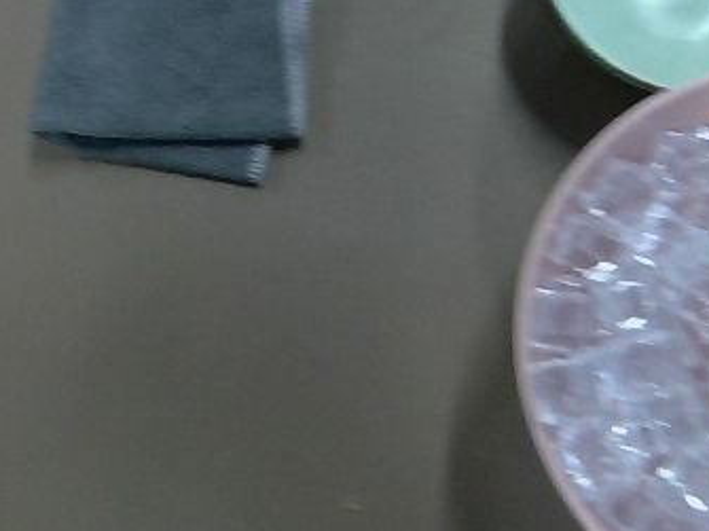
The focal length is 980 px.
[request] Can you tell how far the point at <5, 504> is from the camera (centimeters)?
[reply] 44.6
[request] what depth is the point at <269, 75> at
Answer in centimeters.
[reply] 44.7
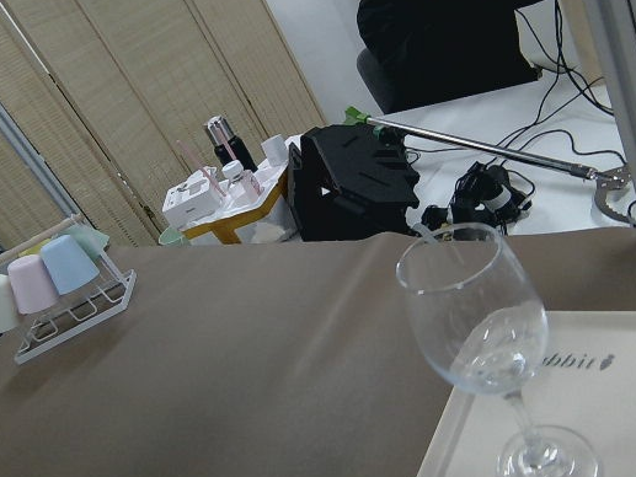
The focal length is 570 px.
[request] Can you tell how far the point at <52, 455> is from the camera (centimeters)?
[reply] 73.1
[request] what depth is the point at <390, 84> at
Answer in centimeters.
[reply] 158.5
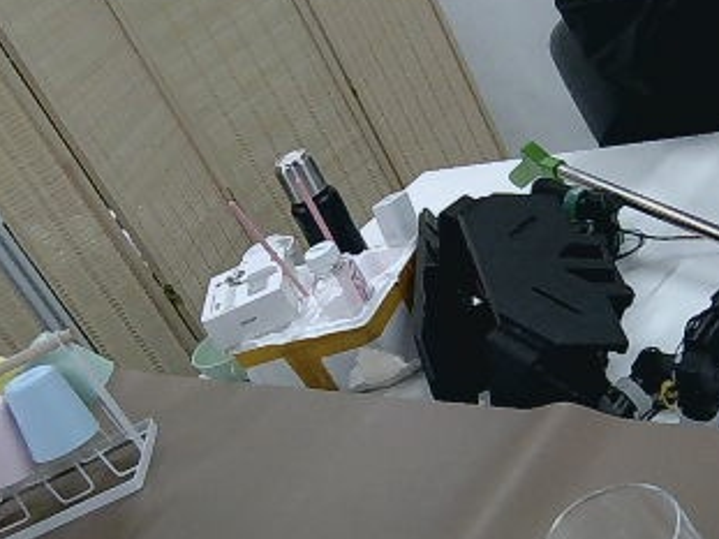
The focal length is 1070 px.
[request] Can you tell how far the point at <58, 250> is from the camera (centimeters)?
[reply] 193.6
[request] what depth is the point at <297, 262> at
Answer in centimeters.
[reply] 151.3
